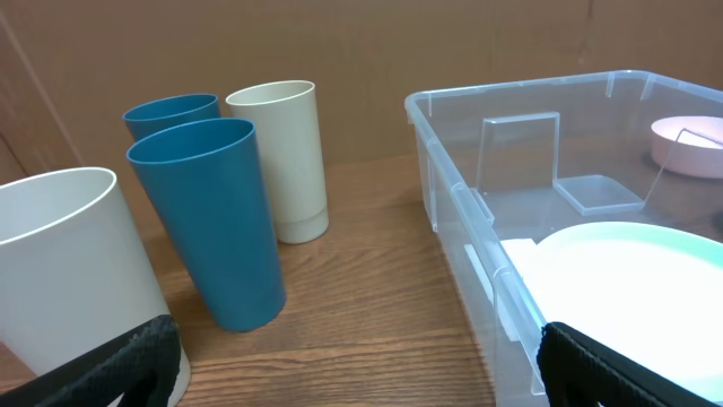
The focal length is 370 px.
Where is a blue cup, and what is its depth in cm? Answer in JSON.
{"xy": [194, 162], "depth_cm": 23.1}
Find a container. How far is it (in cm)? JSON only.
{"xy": [538, 165], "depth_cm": 46.4}
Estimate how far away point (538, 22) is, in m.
0.53
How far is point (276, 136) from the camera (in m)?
0.35
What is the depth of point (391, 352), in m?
0.29
